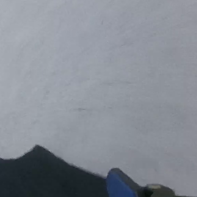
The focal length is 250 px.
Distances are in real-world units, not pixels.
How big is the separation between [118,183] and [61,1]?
472 millimetres

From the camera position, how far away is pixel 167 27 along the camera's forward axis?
0.28 m

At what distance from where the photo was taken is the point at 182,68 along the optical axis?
9.38 inches

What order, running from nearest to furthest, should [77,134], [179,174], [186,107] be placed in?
1. [179,174]
2. [186,107]
3. [77,134]

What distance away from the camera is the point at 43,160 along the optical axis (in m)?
0.26

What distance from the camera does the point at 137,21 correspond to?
12.55 inches

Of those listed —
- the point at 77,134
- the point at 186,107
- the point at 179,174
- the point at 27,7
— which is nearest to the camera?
the point at 179,174

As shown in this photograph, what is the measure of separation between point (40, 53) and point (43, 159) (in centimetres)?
22.9

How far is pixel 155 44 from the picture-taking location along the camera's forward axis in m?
0.28

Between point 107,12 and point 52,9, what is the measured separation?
18.8 cm

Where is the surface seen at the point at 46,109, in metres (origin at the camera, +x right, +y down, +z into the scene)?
(-0.070, 0.015, 0.341)

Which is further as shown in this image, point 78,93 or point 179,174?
point 78,93

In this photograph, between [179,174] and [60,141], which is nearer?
[179,174]

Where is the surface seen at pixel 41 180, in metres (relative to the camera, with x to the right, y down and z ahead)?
(-0.056, 0.084, 0.247)

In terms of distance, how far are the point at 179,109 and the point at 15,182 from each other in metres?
0.19

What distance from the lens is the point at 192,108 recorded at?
21.1 cm

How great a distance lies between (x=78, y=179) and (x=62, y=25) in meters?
0.30

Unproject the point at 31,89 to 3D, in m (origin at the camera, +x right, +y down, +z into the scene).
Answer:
(-0.104, -0.014, 0.391)

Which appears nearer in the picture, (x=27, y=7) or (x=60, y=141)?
(x=60, y=141)

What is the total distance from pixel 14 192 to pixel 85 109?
124 millimetres

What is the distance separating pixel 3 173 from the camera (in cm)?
28.7

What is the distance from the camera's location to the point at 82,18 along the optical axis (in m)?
0.41

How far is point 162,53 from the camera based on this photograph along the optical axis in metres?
0.26
